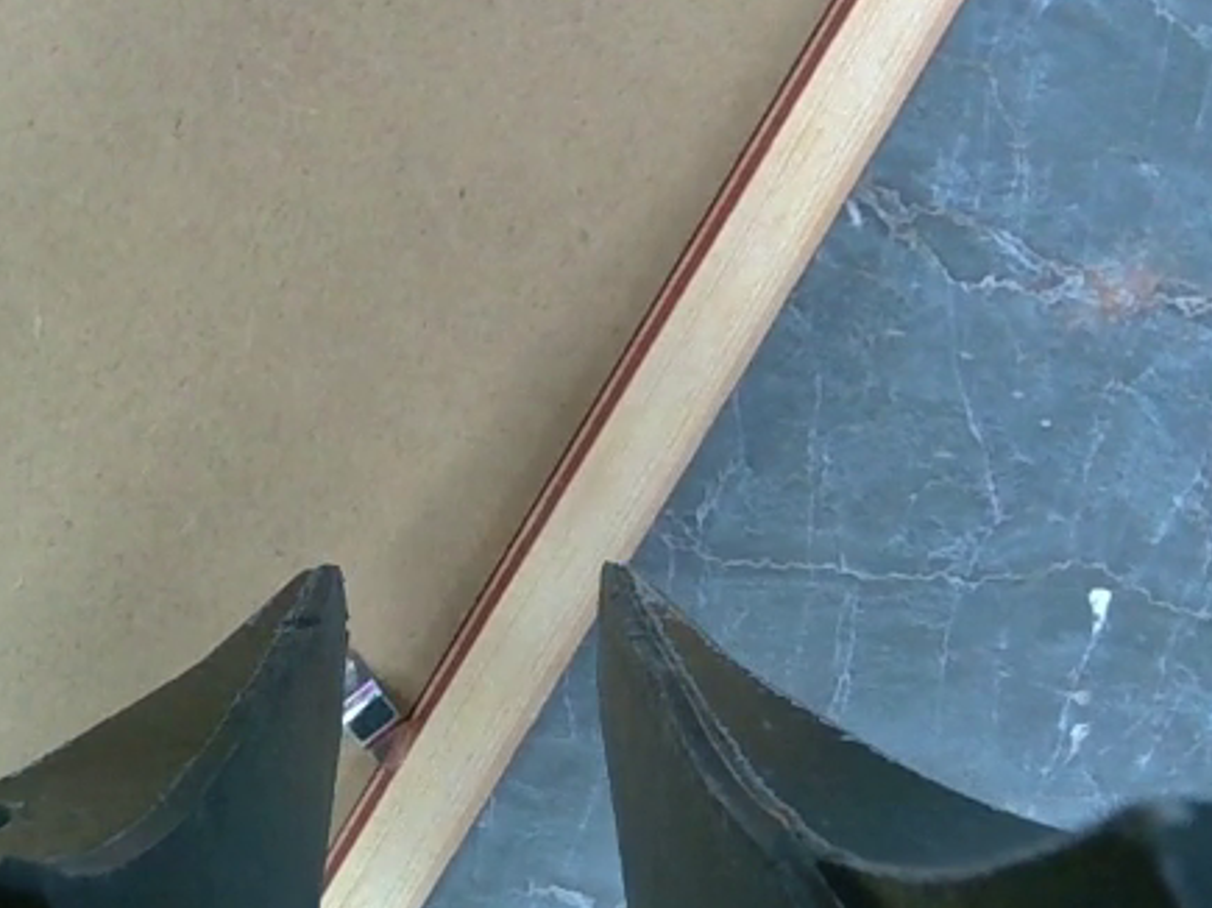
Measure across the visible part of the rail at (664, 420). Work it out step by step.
Physical size: about 1.8 cm
Edges: (605, 384), (701, 442)
Size in pixels = sqrt((701 - 605)^2 + (442 - 384)^2) = 112 px
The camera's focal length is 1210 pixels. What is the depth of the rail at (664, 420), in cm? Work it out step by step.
Distance from the camera = focal length * physical size / size in pixels = 1210 * 1.8 / 112 = 19.4 cm
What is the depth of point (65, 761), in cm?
8.7
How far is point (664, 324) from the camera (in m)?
0.183
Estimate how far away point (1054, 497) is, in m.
0.212
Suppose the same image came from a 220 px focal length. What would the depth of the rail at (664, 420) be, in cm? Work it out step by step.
Distance from the camera = focal length * physical size / size in pixels = 220 * 1.8 / 112 = 3.5 cm
